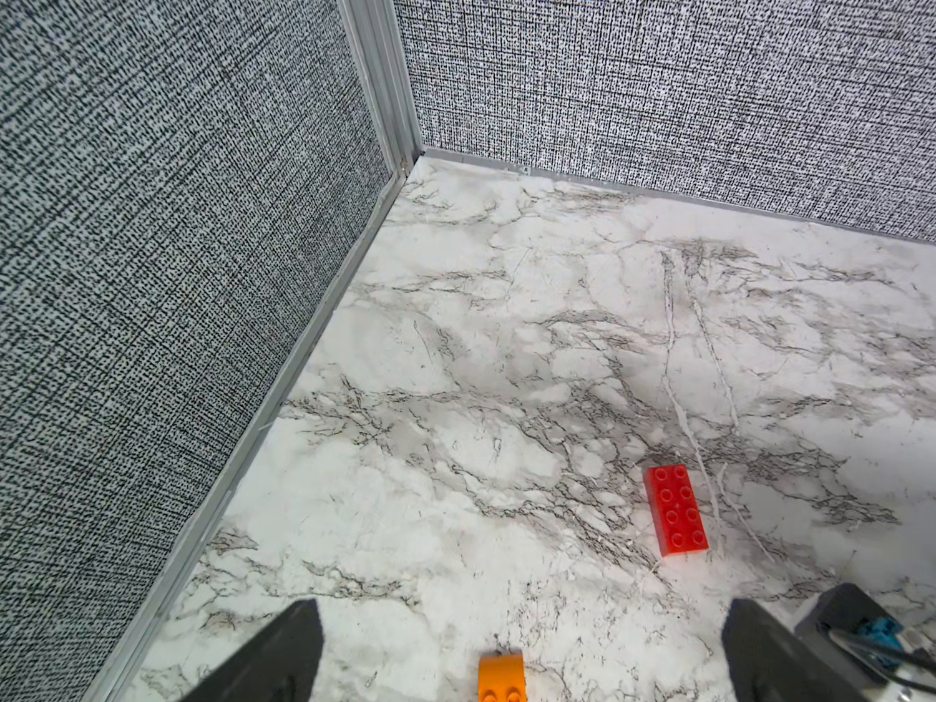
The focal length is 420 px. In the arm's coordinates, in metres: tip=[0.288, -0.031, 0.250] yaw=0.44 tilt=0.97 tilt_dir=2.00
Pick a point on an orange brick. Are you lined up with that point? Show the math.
Orange brick: at (499, 674)
Spot straight below the gripper: (509, 625)
Offset right in the picture: about -0.007 m
Offset up in the picture: about -0.027 m
Picture right, in the arm's axes = (cos(yaw), sin(yaw)) = (cos(0.44), sin(0.44)) = (0.905, 0.426)
Picture up, in the arm's axes = (-sin(yaw), cos(yaw)) = (-0.426, 0.905)
Move = offset right * picture right + offset up * picture up = -0.007 * (0.905, 0.426) + (-0.027) * (-0.426, 0.905) = (0.005, -0.027) m
Goal = tip + move = (0.288, -0.031) + (0.005, -0.027) = (0.293, -0.058) m
Length of the move = sqrt(0.005^2 + (-0.027)^2) = 0.027 m
Lined up (within 0.02 m)? 0.027 >= 0.02, so no
